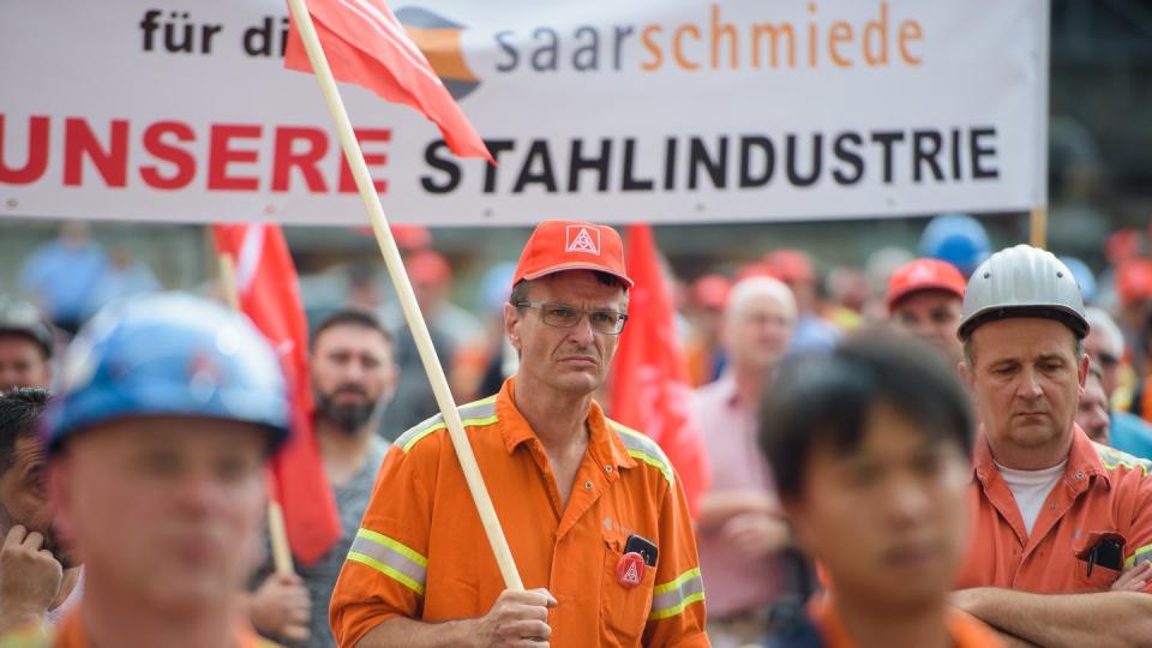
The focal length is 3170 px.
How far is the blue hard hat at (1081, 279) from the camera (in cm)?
2197.7
